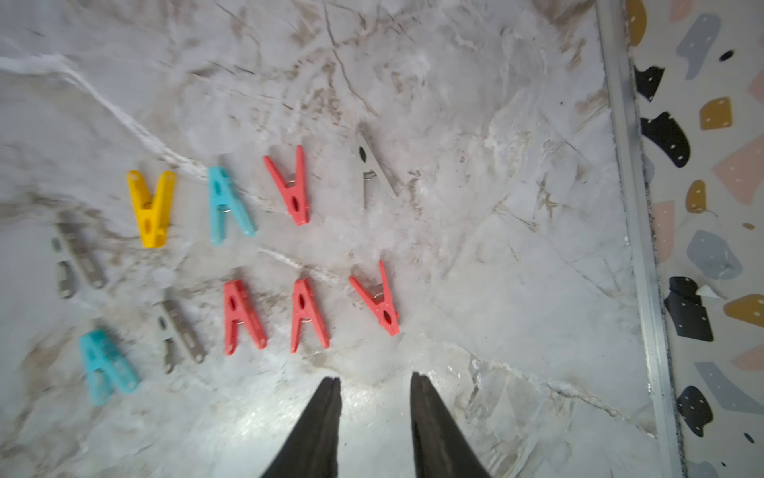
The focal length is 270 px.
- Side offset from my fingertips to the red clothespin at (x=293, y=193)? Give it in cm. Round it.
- Left 6 cm
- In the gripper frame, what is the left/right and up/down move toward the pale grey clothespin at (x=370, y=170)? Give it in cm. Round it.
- Left 1 cm, up 4 cm
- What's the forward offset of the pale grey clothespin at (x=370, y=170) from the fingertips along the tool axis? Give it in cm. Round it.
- ~14 cm
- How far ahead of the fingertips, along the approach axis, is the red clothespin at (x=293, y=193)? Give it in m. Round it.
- ~0.13 m
